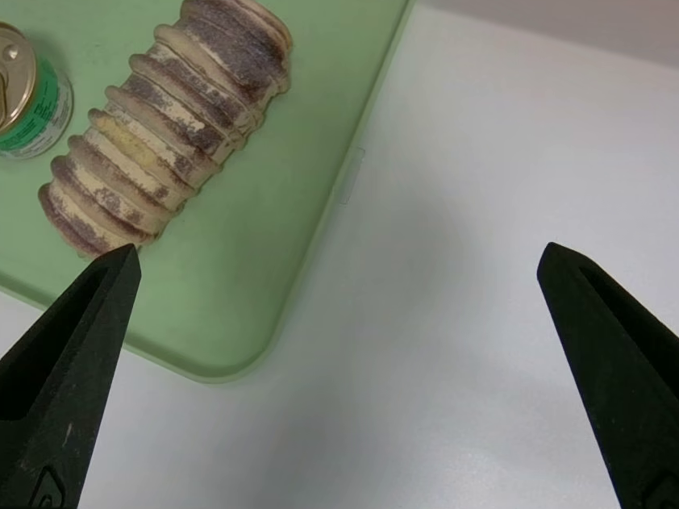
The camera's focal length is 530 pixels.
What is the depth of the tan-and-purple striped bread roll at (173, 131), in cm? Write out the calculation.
True size ≈ 6.1 cm
Edges: (120, 85), (219, 170)
Size in the image = √((219 − 120)² + (170 − 85)²) = 130 px
Depth = focal length × true size ÷ size in the image = 530 × 6.1 ÷ 130 = 24.9 cm
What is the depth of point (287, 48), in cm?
26.8
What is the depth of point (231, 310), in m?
0.27
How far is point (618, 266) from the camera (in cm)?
24.1
